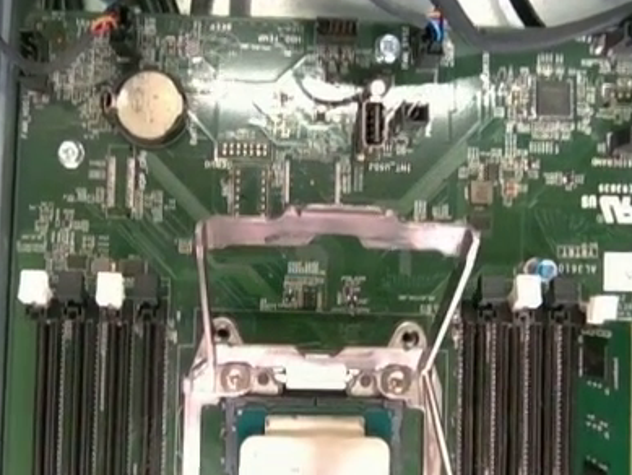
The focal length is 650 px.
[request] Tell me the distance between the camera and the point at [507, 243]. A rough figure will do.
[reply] 20 cm
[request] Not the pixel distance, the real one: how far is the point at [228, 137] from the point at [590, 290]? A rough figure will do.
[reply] 12 cm
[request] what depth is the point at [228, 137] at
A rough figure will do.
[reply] 19 cm
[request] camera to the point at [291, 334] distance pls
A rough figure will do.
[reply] 19 cm
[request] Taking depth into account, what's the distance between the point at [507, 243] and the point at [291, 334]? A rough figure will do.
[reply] 7 cm
